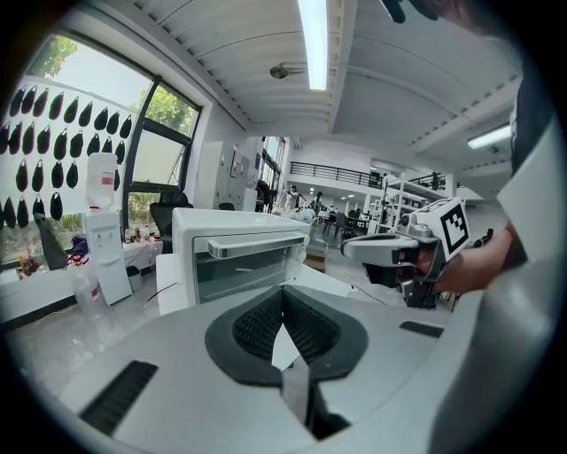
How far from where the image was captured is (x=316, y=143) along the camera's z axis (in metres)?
4.744

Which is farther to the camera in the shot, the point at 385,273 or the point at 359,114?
the point at 359,114

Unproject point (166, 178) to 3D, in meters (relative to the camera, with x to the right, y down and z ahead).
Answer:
(-1.848, -0.705, 1.686)

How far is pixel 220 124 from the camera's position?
197.9 centimetres

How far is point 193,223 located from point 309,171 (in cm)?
509.1

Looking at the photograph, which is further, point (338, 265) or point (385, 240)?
point (338, 265)

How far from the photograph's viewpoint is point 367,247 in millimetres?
156

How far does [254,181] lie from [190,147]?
2186mm

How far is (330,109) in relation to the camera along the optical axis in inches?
73.26

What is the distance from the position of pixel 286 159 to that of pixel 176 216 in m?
5.130

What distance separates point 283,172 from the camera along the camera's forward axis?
4894 millimetres

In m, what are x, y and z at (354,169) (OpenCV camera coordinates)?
(2.702, -1.956, 4.389)

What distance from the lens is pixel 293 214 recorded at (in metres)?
0.644

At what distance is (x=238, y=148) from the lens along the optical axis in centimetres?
274.0

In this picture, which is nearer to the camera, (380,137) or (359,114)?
(359,114)

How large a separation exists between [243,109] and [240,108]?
0.059 meters

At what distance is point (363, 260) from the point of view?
0.518 feet

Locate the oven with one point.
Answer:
(238, 258)
